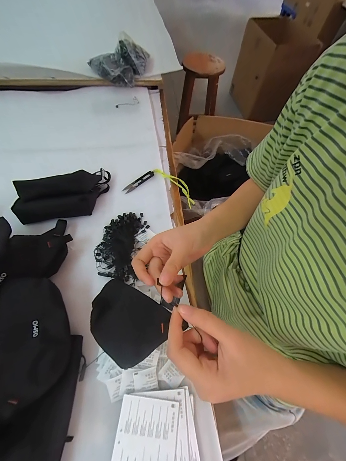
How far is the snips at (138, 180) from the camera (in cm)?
53.9
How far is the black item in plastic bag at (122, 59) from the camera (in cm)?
71.0
